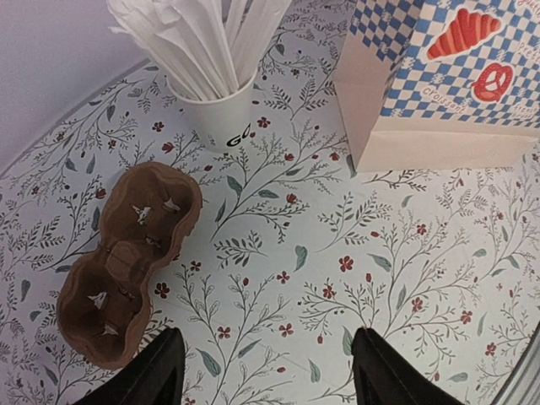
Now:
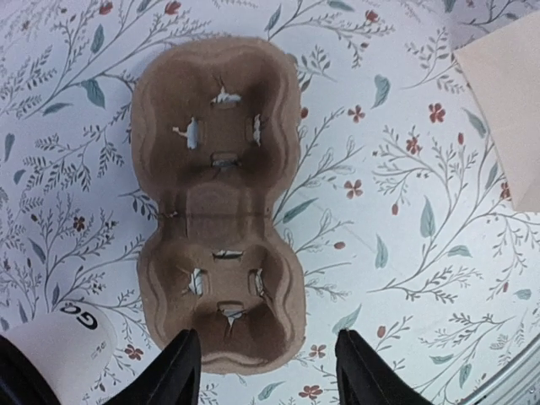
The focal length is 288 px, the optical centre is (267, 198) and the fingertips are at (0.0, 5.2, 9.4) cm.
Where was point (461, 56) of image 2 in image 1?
[363, 213]
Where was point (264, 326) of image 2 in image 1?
out of view
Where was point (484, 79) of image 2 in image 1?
[383, 227]
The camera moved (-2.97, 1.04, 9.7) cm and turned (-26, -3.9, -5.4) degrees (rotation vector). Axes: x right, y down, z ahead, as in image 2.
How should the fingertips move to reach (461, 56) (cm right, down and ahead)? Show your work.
Match in image 1: (363, 213)
Lens distortion: too large to triangulate
Depth ≈ 18.6 cm
Right of the camera ≈ 16.5 cm
Down from the camera ≈ -12.0 cm
Offset = (right, down, depth) - fingertips = (16.5, -12.0, 18.6) - (0.0, 5.2, 9.4) = (16.5, -17.2, 9.2) cm
Would closing now pinch that exact spot? no
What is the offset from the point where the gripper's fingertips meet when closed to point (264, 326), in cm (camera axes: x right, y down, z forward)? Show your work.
Match in image 1: out of view, so can't triangulate
Depth ≈ 19.2 cm
Right of the camera ≈ -0.2 cm
Down from the camera ≈ 9.2 cm
Offset = (right, down, depth) - fingertips = (-0.2, 9.2, 19.2) - (0.0, 5.2, 9.4) = (-0.2, 4.0, 9.8) cm
Would closing now pinch that exact spot? no
